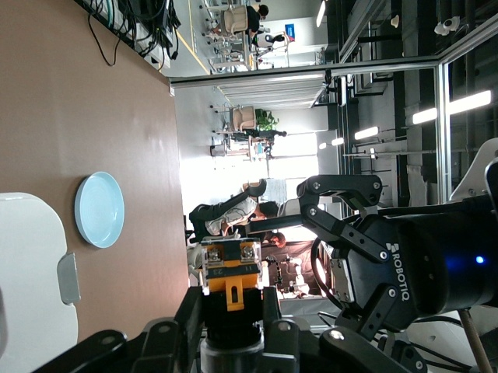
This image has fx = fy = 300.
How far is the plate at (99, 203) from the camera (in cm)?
73.6
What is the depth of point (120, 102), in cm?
89.6
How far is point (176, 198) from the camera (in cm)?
134.9
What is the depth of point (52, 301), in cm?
36.2
